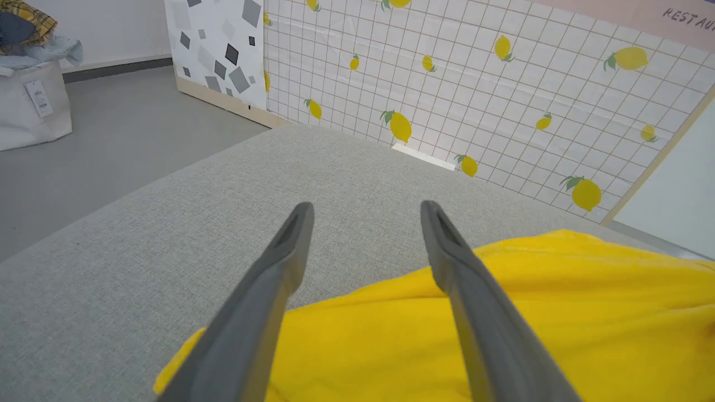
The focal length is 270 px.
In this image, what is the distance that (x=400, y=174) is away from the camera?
14.32 inches

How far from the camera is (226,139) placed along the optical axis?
1046 mm

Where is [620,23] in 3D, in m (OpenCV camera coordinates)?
(0.596, -0.379, 0.580)

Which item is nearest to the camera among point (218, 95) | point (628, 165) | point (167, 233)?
point (167, 233)

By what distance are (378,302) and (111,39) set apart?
187.6 centimetres

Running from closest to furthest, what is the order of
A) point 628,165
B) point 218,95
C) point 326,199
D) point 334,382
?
point 334,382 → point 326,199 → point 628,165 → point 218,95

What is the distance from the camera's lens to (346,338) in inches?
6.63

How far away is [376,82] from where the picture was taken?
88.2 centimetres

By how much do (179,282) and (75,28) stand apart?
1714mm

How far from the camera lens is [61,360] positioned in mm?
149

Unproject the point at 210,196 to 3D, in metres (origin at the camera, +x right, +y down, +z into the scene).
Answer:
(-0.152, 0.006, 0.279)

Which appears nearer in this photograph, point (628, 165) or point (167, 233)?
point (167, 233)

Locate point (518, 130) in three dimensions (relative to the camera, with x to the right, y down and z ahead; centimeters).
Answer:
(46.2, -17.2, 77.6)

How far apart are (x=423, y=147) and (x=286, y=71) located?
0.57 m

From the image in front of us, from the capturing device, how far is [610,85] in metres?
0.64

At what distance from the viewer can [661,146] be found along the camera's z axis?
25.50 inches

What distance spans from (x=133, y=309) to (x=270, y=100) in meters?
1.04

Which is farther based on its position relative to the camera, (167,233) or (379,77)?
(379,77)

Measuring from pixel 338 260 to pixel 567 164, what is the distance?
825mm

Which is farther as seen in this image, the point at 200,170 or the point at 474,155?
the point at 474,155

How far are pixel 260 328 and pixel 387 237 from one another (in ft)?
0.66

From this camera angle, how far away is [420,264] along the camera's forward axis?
23.7cm

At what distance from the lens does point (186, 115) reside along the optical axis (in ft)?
3.80
